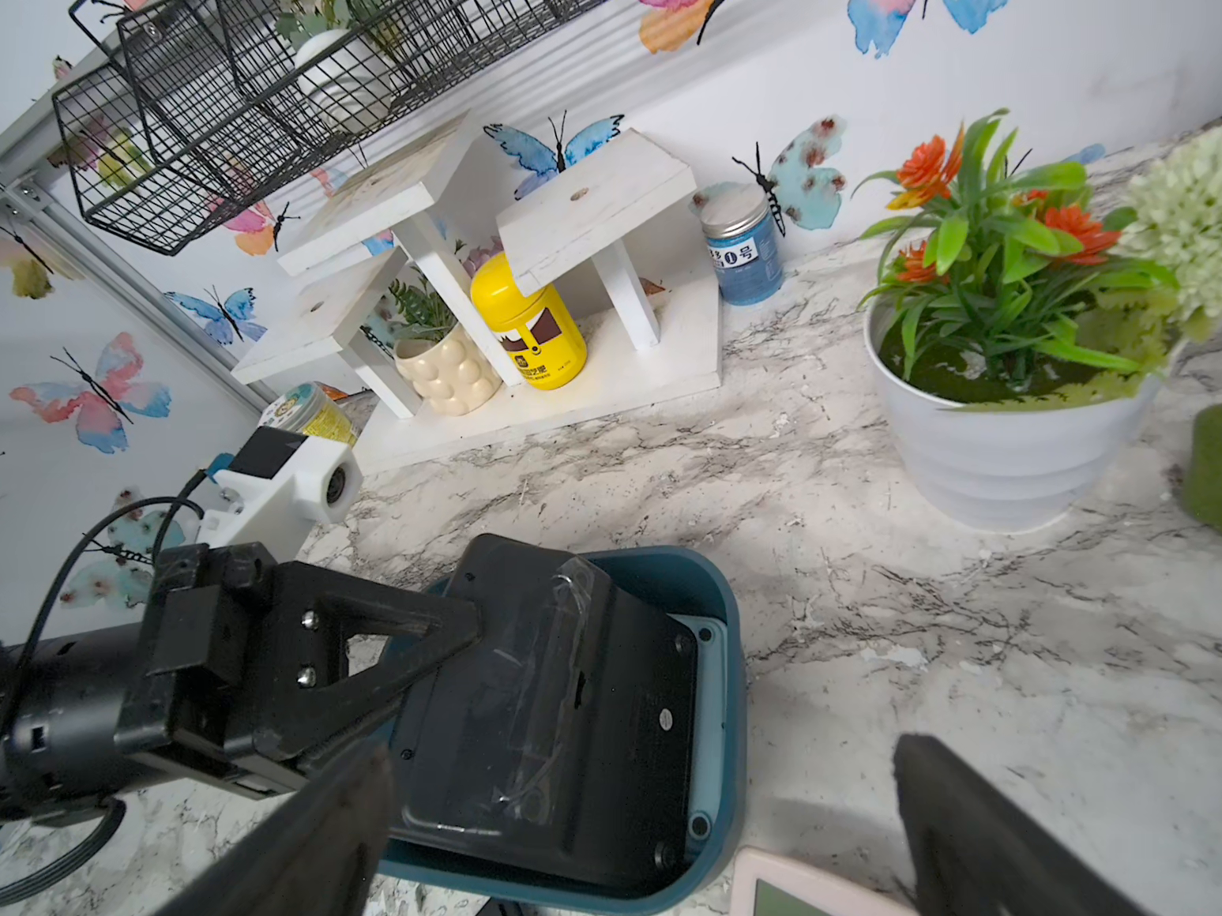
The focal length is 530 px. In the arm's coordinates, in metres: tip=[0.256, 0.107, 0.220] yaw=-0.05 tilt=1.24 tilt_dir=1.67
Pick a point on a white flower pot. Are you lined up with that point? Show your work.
White flower pot: at (1002, 468)
Spot straight below the gripper: (805, 898)
Error right in the picture: about 0.129 m
Error up in the picture: about 0.147 m
Picture right, in the arm's axes = (cos(yaw), sin(yaw)) = (cos(-0.05), sin(-0.05)) = (0.999, -0.050)
Picture up, in the arm's axes = (-sin(yaw), cos(yaw)) = (0.050, 0.999)
Move = error right * picture right + error up * picture up = 0.129 * (0.999, -0.050) + 0.147 * (0.050, 0.999) = (0.136, 0.140) m
Target = tip + move = (0.256, 0.107) + (0.136, 0.140) = (0.392, 0.247) m
Distance to move = sqrt(0.136^2 + 0.140^2) = 0.195 m
Lined up (within 0.02 m)? 0.195 >= 0.02, so no
